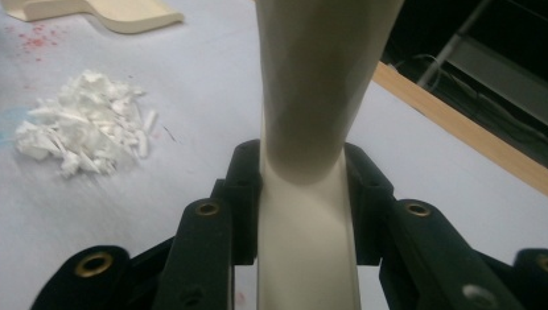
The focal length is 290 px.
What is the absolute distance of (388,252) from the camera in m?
0.074

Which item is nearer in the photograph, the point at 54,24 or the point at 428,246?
the point at 428,246

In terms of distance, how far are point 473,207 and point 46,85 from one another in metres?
0.478

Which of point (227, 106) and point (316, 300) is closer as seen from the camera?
point (316, 300)

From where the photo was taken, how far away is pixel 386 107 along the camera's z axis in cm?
39.3

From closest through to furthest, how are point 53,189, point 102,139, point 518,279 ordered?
point 518,279
point 53,189
point 102,139

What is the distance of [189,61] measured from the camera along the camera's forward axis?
36.6 cm

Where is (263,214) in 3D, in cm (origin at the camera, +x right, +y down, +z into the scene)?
(-0.3, 1.7, 8.4)

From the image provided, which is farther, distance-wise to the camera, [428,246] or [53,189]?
[53,189]

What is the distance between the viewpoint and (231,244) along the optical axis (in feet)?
0.206

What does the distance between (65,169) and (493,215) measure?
17.02 inches

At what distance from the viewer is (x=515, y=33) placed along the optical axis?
1.193 meters

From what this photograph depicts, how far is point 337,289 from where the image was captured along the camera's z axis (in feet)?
0.238

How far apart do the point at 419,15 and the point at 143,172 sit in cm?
164.8

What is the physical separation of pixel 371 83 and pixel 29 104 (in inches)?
16.22

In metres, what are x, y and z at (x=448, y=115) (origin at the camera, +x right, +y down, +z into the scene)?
(0.262, -0.060, 0.431)

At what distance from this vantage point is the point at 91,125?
271 mm

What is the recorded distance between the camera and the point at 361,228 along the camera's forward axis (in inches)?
3.19

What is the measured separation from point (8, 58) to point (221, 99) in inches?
8.99

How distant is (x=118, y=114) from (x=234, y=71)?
0.151 meters

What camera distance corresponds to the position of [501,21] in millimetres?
1211

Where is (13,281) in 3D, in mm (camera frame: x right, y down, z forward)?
(-174, 85, 190)

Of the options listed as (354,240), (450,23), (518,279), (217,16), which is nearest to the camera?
(518,279)
